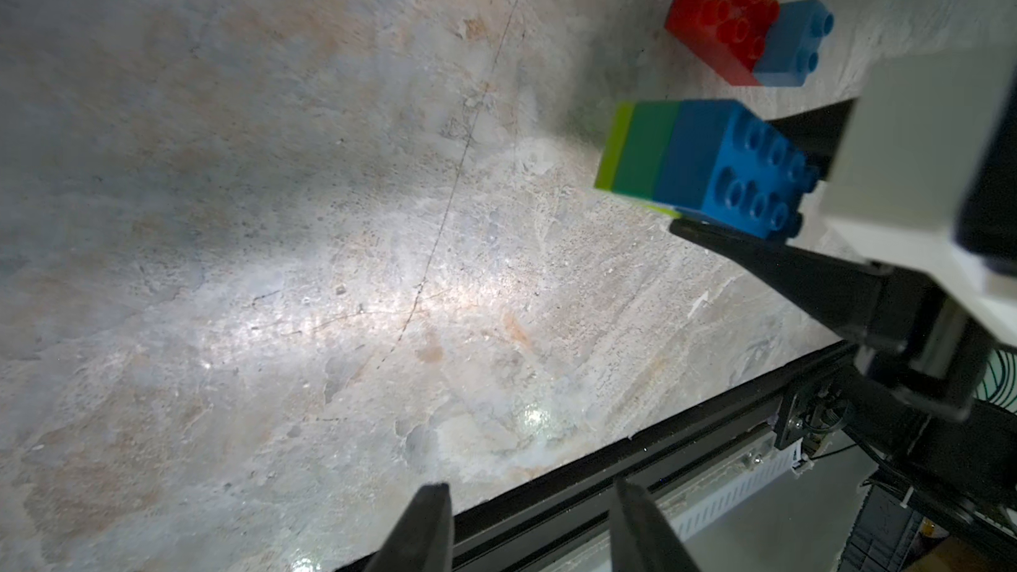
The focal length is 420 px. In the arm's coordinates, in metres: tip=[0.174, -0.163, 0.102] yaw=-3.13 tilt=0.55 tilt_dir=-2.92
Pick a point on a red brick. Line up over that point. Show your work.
Red brick: at (717, 12)
Where the gripper would land: (409, 321)
Gap right in the picture ≈ 0.145 m
Gap up in the picture ≈ 0.114 m
Picture right, in the arm's axes = (cos(yaw), sin(yaw)) = (cos(-3.13), sin(-3.13)) = (-1.000, -0.012)
Picture up, in the arm's axes = (-sin(yaw), cos(yaw)) = (0.012, -1.000)
Move = gap right · picture right + gap up · picture up = 0.145 · (-1.000, -0.012) + 0.114 · (0.012, -1.000) = (-0.144, -0.116) m
New position = tip + move = (0.174, -0.163) + (-0.144, -0.116) = (0.030, -0.279) m
Distance to move = √((-0.144)² + (-0.116)²) = 0.185 m
Lined up before the move (within 0.02 m)? 0.185 ≥ 0.02, so no
